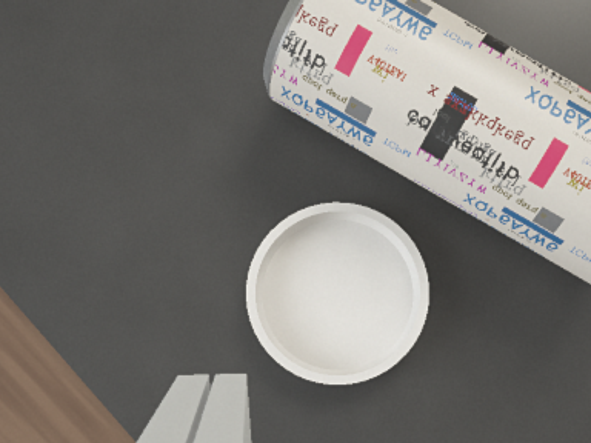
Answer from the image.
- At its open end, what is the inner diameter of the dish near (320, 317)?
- ~57mm
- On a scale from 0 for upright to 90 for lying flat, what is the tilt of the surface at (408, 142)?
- ~36°
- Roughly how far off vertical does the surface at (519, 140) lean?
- ~75°
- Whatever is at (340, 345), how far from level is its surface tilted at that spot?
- ~0°
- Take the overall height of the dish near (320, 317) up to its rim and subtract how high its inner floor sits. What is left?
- ~7mm
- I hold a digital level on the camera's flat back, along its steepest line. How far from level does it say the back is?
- ~10°
